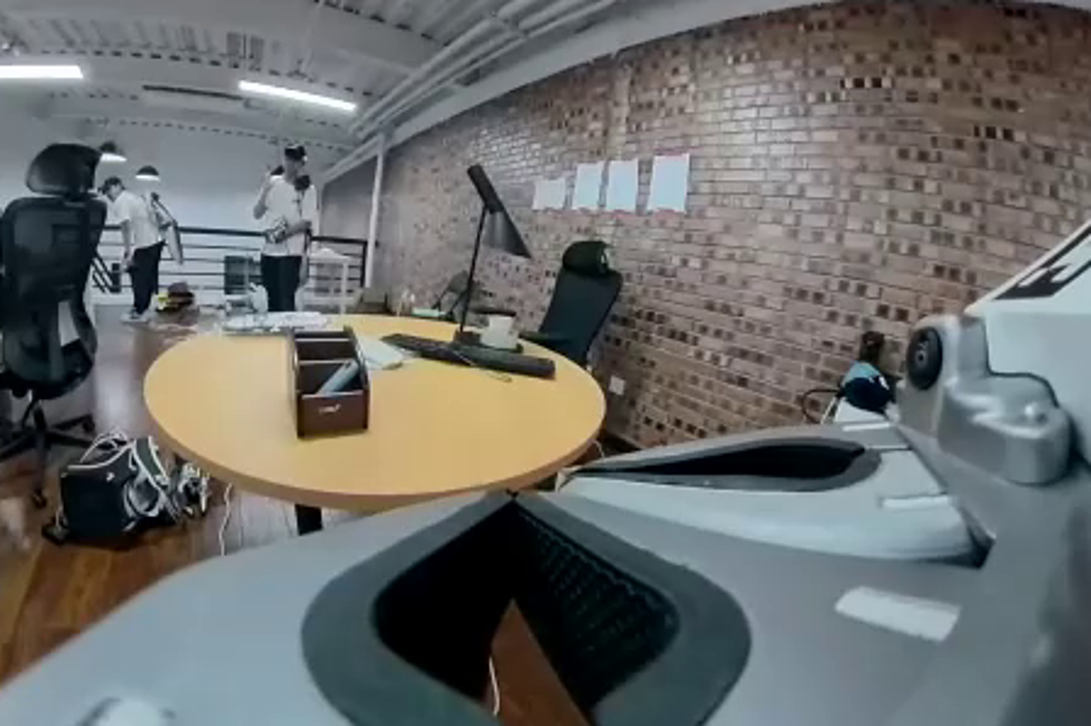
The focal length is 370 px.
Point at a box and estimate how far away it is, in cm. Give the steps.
Pixel: (322, 354)
Edge pixels: (293, 385), (369, 380)
Size in the image = √((369 − 293)² + (385 − 380)²) = 76 px
Real size ≈ 11.0 cm
Depth = focal length × real size ÷ size in the image = 370 × 11.0 ÷ 76 = 53.6 cm
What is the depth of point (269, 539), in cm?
105.8
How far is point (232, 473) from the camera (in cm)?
35.8
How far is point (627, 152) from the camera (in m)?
1.983
